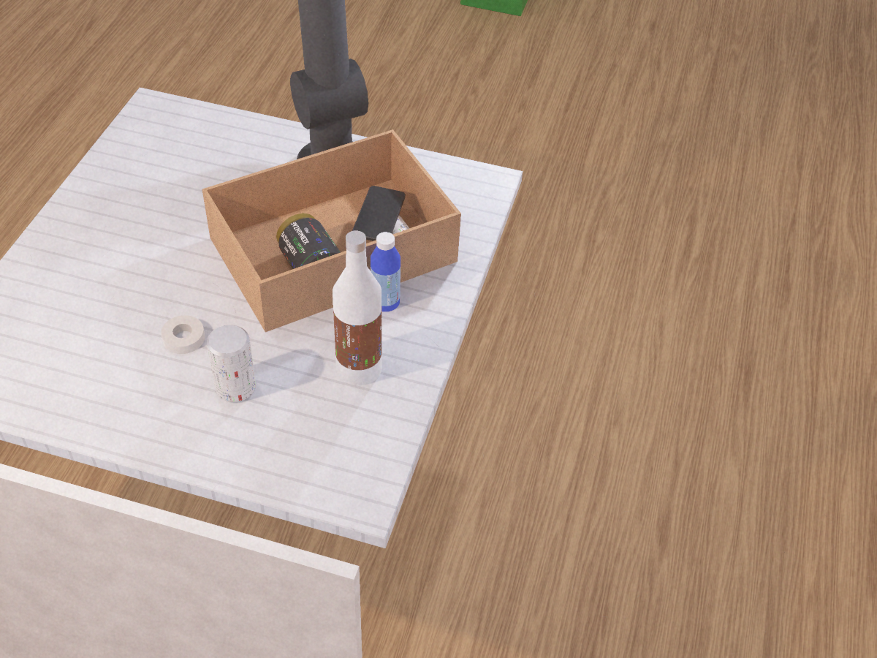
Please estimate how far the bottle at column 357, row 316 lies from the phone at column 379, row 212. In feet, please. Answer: 1.2
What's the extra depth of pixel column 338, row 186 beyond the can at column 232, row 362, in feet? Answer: 1.3
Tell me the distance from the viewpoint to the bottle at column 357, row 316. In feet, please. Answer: 5.4
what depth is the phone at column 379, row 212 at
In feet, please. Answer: 6.4
